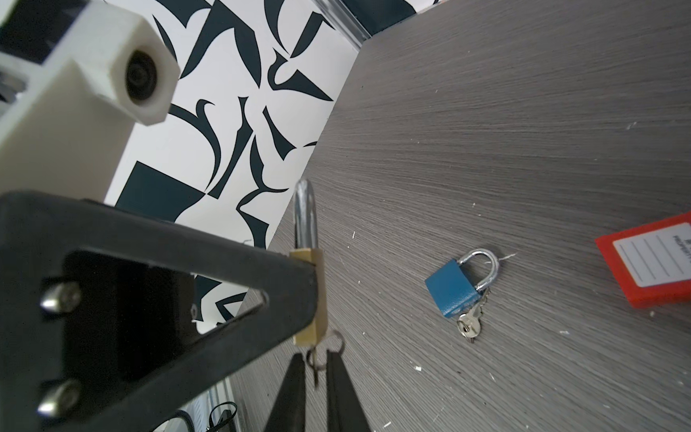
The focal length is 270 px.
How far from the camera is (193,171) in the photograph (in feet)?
1.718

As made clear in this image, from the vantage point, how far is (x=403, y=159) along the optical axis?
0.374 m

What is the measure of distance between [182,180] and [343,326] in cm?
42.6

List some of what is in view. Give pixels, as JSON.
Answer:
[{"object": "inserted key", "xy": [314, 374]}, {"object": "key ring", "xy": [334, 340]}]

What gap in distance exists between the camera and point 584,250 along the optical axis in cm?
20.8

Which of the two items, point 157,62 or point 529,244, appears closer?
point 157,62

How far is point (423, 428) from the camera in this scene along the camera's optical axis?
233 millimetres

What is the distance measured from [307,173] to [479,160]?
1.166 ft

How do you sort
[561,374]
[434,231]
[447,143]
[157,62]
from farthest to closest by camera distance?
[447,143]
[434,231]
[561,374]
[157,62]

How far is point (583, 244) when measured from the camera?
0.209 m

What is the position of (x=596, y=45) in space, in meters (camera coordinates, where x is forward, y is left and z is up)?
(0.256, -0.215, 0.139)

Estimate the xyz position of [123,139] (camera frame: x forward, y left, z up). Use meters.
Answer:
(0.106, 0.097, 0.031)

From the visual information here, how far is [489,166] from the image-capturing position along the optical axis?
282 millimetres

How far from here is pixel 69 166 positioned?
89 mm

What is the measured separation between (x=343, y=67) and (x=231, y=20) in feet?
0.882

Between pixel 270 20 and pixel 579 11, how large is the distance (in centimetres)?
50.7

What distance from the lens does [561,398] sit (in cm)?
18.7

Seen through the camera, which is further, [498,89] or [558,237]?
[498,89]
